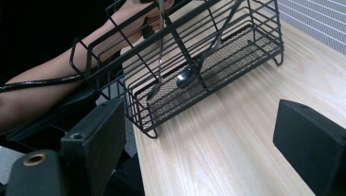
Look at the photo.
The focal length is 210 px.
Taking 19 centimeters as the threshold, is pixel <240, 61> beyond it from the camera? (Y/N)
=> Y
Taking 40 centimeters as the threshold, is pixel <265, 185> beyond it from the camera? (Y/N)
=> N
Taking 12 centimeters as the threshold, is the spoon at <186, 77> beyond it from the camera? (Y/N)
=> Y
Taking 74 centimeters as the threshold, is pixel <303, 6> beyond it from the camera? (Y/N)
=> N
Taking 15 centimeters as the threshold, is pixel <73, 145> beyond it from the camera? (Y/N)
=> N
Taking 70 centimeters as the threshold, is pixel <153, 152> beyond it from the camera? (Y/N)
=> N
